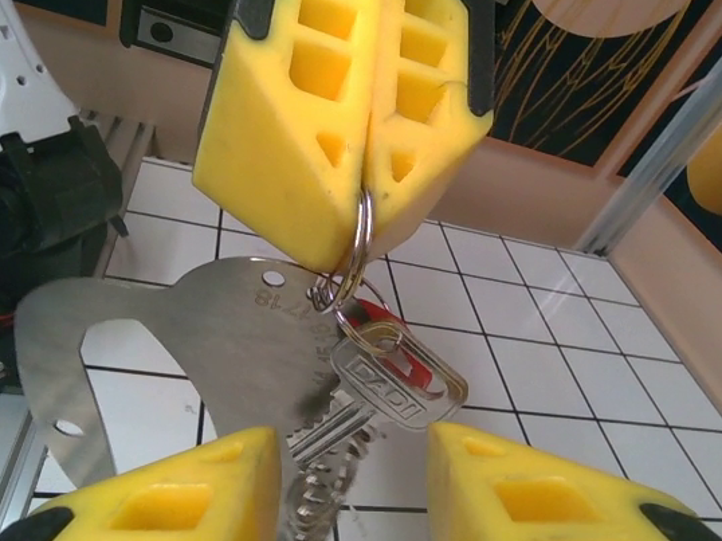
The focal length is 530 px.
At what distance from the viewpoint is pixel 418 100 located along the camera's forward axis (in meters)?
0.10

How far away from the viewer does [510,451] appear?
79 millimetres

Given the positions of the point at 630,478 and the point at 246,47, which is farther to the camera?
the point at 630,478

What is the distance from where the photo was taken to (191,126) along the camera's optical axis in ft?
2.24

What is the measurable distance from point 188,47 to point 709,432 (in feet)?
2.26

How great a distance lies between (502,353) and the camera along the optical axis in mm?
588

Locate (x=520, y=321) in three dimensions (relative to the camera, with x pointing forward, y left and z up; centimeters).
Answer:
(64.5, -19.0, -6.1)

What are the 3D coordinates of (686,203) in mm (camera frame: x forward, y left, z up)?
(786, -476, 98)

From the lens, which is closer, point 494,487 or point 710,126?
point 494,487

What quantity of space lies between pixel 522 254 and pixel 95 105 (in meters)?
0.61

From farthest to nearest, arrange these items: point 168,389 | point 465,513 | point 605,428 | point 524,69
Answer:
1. point 524,69
2. point 605,428
3. point 168,389
4. point 465,513

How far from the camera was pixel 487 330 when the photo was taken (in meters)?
0.61

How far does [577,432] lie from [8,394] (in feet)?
1.65

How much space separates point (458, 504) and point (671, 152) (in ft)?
2.87

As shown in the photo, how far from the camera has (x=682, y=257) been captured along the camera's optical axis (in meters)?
0.78

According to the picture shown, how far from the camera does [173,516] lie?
0.07 m

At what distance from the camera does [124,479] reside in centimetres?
7.0
